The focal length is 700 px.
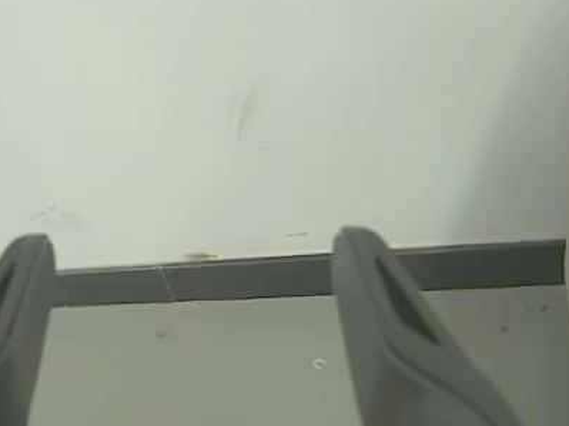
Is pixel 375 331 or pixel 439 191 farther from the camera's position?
pixel 439 191

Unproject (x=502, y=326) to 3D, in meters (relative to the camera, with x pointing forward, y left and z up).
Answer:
(0.539, -0.153, -0.081)

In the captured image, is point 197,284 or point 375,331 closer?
point 375,331

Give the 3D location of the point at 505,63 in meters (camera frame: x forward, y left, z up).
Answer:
(0.425, -0.121, 0.084)

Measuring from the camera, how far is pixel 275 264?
567mm

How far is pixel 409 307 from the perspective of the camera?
0.096 metres

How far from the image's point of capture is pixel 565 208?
0.504 m

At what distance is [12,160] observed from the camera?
49.8 centimetres

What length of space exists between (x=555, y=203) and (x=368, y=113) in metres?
0.144

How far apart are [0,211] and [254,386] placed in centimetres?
24.2

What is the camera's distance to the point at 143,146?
48.4 cm

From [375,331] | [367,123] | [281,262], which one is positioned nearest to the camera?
[375,331]

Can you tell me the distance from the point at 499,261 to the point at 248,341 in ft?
0.633

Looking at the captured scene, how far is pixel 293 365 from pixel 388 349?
1.515 feet

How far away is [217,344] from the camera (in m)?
0.564

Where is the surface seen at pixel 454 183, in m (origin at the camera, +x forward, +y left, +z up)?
(0.494, -0.110, 0.020)

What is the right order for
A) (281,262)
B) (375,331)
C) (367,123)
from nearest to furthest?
(375,331), (367,123), (281,262)

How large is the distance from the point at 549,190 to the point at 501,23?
13.4 cm

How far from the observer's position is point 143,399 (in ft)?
1.750

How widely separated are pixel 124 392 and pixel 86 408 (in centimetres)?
3.2

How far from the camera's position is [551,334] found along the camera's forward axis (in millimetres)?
529

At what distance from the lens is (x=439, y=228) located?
52.7cm
